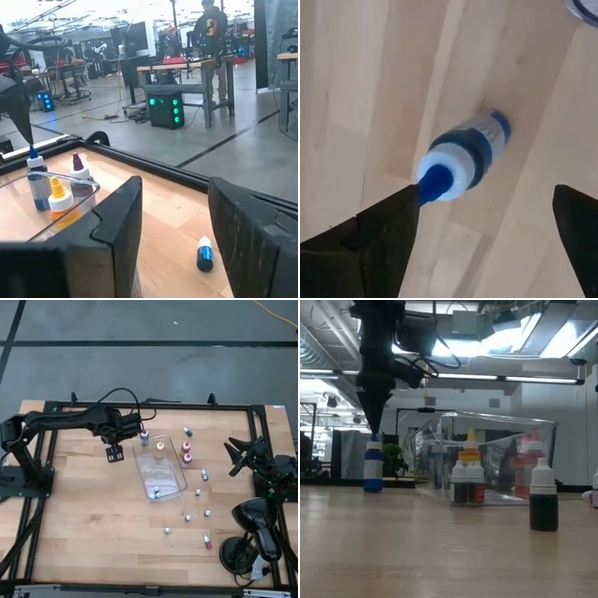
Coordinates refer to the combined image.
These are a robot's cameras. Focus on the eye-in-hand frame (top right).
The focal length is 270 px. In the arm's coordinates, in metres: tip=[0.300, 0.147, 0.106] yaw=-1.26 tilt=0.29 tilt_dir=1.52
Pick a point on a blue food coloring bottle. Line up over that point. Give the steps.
Blue food coloring bottle: pixel (466, 155)
Going straight down, the gripper lands at: (515, 142)
Offset right in the picture: about -0.018 m
Offset up in the picture: about 0.010 m (measured parallel to the ground, though from here the point appears below the landing spot)
Picture right, in the arm's axes = (cos(yaw), sin(yaw)) = (cos(-1.26), sin(-1.26)) = (0.306, -0.952)
Picture up, in the arm's axes = (-sin(yaw), cos(yaw)) = (0.952, 0.306)
Move = offset right * picture right + offset up * picture up = -0.018 * (0.306, -0.952) + 0.010 * (0.952, 0.306) = (0.004, 0.020) m
Goal = tip + move = (0.300, 0.147) + (0.004, 0.020) = (0.304, 0.167) m
Distance to move = sqrt(0.004^2 + 0.020^2) = 0.02040 m
Already lined up (within 0.02 m)? 0.02040 >= 0.02, so no
